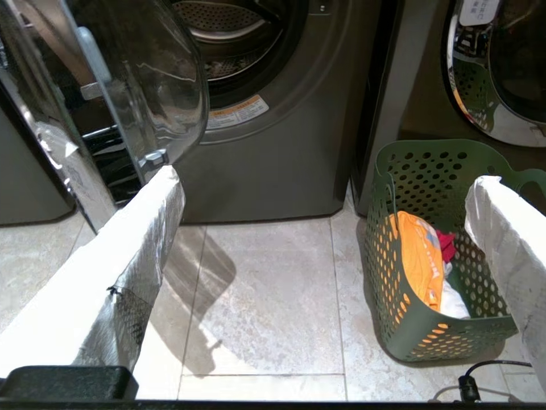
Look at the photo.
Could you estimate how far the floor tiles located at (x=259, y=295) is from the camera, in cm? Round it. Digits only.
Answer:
83
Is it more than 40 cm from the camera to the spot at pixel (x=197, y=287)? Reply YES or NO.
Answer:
YES
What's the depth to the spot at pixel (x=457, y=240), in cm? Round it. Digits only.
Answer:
83
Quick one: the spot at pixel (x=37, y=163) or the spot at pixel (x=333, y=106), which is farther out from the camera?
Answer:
spot at pixel (x=37, y=163)
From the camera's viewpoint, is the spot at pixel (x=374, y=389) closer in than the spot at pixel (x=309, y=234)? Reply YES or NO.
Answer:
YES
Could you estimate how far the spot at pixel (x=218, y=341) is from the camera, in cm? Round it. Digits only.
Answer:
77
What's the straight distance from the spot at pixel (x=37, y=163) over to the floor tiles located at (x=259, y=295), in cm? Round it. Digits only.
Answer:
57
